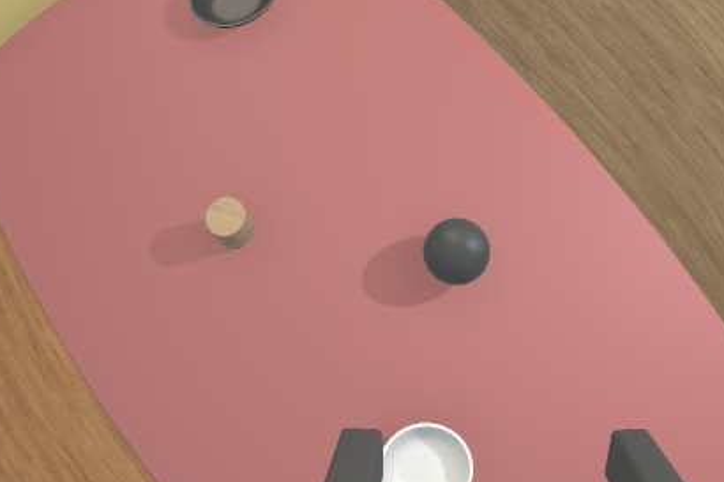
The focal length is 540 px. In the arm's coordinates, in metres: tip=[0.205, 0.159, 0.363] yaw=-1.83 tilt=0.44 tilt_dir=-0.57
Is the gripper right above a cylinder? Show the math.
Cylinder: at (230, 223)
Spot straight below the gripper: (402, 405)
Offset right in the image: about -0.147 m
Offset up in the image: about 0.142 m
Image right, in the arm's axes = (cos(yaw), sin(yaw)) = (cos(-1.83), sin(-1.83)) = (-0.256, -0.967)
Image up, in the arm's axes = (-sin(yaw), cos(yaw)) = (0.967, -0.256)
Move = offset right * image right + offset up * image up = -0.147 * (-0.256, -0.967) + 0.142 * (0.967, -0.256) = (0.175, 0.106) m
Goal = tip + move = (0.205, 0.159) + (0.175, 0.106) = (0.380, 0.265) m
Distance to move = sqrt(0.175^2 + 0.106^2) = 0.205 m
Lined up (within 0.02 m)? 0.205 >= 0.02, so no
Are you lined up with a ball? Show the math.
Ball: at (456, 251)
Spot straight below the gripper: (402, 405)
Offset right in the image: about 0.035 m
Offset up in the image: about 0.123 m
Image right, in the arm's axes = (cos(yaw), sin(yaw)) = (cos(-1.83), sin(-1.83)) = (-0.256, -0.967)
Image up, in the arm's axes = (-sin(yaw), cos(yaw)) = (0.967, -0.256)
Move = offset right * image right + offset up * image up = 0.035 * (-0.256, -0.967) + 0.123 * (0.967, -0.256) = (0.110, -0.065) m
Goal = tip + move = (0.205, 0.159) + (0.110, -0.065) = (0.315, 0.094) m
Distance to move = sqrt(0.110^2 + (-0.065)^2) = 0.128 m
Lined up (within 0.02 m)? 0.128 >= 0.02, so no
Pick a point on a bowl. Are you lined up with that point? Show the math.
Bowl: at (426, 470)
Spot straight below the gripper: (402, 405)
Offset right in the image: about 0.021 m
Offset up in the image: about -0.055 m
Image right, in the arm's axes = (cos(yaw), sin(yaw)) = (cos(-1.83), sin(-1.83)) = (-0.256, -0.967)
Image up, in the arm's axes = (-sin(yaw), cos(yaw)) = (0.967, -0.256)
Move = offset right * image right + offset up * image up = 0.021 * (-0.256, -0.967) + (-0.055) * (0.967, -0.256) = (-0.059, -0.006) m
Goal = tip + move = (0.205, 0.159) + (-0.059, -0.006) = (0.146, 0.153) m
Distance to move = sqrt((-0.059)^2 + (-0.006)^2) = 0.059 m
Lined up (within 0.02 m)? 0.059 >= 0.02, so no
